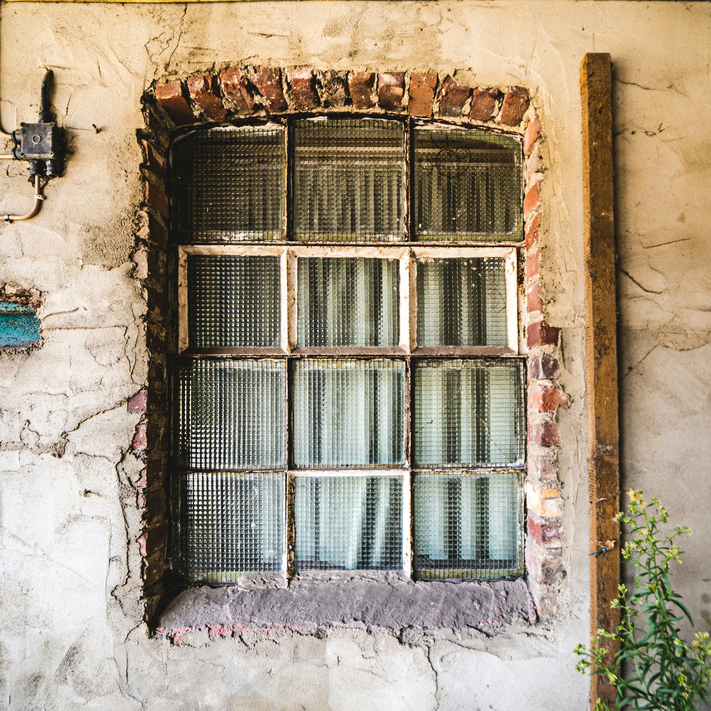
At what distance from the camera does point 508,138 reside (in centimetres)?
159

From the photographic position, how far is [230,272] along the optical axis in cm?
158

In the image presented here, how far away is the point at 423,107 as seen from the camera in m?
1.51

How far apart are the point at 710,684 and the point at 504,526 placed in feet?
2.71

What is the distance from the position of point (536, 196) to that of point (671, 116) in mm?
525

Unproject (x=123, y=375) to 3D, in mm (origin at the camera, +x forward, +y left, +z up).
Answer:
(1396, 768, -64)

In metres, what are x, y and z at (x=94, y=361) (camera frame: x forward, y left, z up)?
(1.39, 0.86, -0.02)

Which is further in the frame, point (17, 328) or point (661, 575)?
point (17, 328)

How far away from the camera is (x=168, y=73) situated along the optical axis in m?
1.43

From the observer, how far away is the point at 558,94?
1.44m

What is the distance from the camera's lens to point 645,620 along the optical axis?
139 centimetres

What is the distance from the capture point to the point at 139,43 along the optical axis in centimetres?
144

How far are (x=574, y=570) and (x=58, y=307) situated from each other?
6.33 feet

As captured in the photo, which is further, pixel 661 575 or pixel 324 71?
pixel 324 71

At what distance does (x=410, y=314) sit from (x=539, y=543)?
2.99 ft

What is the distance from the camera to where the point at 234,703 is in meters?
1.40

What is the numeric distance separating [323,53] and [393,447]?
4.63ft

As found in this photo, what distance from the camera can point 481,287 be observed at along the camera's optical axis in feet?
5.23

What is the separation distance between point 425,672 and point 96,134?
2114mm

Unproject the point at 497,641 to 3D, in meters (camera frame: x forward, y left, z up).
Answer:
(1.41, -0.48, -0.96)
